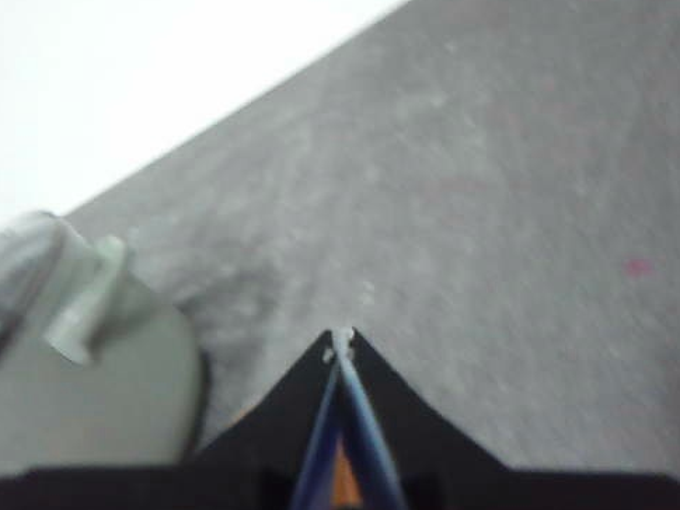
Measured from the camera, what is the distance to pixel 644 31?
41.0 cm

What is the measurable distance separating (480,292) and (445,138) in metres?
0.17

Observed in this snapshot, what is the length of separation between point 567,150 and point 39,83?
74.9 cm

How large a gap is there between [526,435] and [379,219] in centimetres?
21.1

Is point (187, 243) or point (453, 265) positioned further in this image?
point (187, 243)

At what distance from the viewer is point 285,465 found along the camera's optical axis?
0.08m

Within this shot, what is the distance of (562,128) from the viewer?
39.1 centimetres

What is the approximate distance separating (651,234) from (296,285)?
238 millimetres

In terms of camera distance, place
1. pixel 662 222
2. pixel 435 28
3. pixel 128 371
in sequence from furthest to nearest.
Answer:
pixel 435 28
pixel 128 371
pixel 662 222

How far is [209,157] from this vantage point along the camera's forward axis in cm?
77.2

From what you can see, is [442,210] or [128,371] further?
[442,210]

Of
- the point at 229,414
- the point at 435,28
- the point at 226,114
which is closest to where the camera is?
the point at 229,414

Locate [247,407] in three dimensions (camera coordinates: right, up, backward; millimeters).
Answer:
(-56, -93, -391)

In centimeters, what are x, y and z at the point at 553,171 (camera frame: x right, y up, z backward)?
(12.5, 4.9, -36.8)

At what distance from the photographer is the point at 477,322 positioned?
0.33 meters

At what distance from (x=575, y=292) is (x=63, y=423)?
10.04 inches

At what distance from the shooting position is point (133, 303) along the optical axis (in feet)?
1.23

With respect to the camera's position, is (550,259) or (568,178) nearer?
(550,259)

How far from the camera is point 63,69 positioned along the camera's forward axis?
0.84 m

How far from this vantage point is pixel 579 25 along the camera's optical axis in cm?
46.3

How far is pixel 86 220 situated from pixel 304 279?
56.9 centimetres

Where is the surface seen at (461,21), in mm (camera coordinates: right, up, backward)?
(117, 225, -599)

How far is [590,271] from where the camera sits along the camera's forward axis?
30.3 cm
